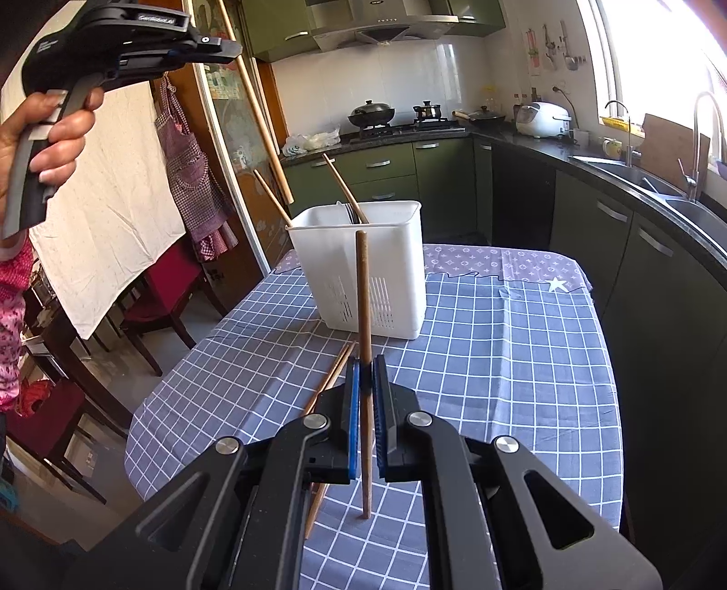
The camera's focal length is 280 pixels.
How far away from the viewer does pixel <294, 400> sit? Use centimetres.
30.5 cm

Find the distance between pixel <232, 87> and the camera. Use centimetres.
109.7 cm

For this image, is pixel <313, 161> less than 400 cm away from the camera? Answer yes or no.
Yes

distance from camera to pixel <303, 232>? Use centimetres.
29.0 cm

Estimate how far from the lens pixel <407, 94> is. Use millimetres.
1723 mm

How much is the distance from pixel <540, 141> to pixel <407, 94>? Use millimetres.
1190 mm

